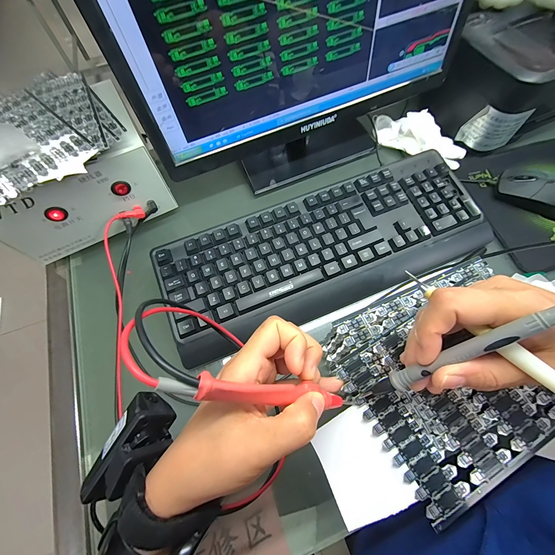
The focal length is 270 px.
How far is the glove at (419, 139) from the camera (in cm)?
43.9
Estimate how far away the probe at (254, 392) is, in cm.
16.6
